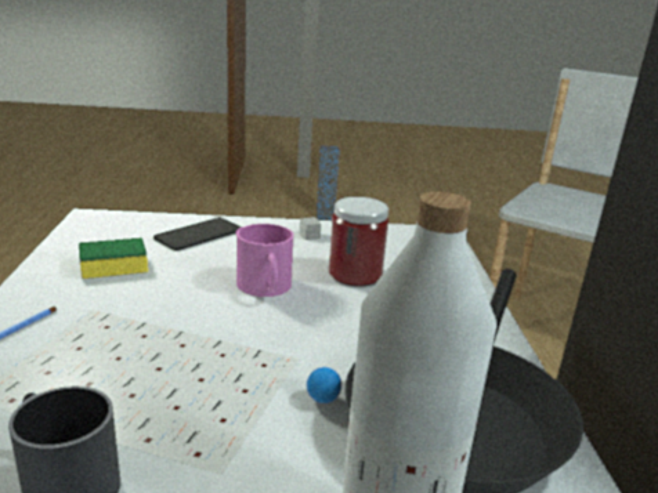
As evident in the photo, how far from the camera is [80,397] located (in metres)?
0.549

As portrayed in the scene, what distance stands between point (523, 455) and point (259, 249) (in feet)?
1.433

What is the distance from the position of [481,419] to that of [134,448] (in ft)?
1.188

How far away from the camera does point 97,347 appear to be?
0.752m

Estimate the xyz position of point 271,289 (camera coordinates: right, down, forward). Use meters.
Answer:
(-0.080, 0.060, 0.860)

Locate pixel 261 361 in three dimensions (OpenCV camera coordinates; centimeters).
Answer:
(-8.1, 14.0, 74.7)

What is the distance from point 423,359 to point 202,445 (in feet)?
1.070

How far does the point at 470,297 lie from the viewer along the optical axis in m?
0.374

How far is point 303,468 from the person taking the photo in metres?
0.586

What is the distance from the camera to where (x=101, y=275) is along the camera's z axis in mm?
918

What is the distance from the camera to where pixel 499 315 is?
0.782m

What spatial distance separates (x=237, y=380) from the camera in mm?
708

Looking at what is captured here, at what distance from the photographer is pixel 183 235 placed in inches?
41.94
